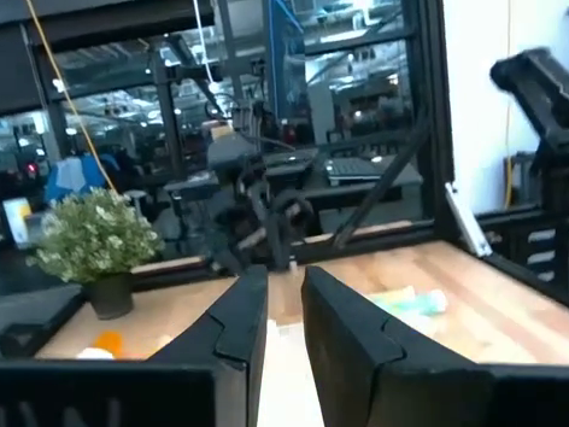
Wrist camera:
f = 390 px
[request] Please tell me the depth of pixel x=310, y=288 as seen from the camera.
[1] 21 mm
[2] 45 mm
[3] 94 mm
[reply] [3] 94 mm
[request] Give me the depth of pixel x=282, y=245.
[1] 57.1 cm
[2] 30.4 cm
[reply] [1] 57.1 cm
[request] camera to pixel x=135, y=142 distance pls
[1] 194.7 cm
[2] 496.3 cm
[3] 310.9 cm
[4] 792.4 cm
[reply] [3] 310.9 cm
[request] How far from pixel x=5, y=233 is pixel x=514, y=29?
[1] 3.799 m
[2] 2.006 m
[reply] [1] 3.799 m
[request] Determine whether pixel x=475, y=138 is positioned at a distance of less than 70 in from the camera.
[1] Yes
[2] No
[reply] [2] No
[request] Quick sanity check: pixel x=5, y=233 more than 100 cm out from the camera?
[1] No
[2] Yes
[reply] [2] Yes
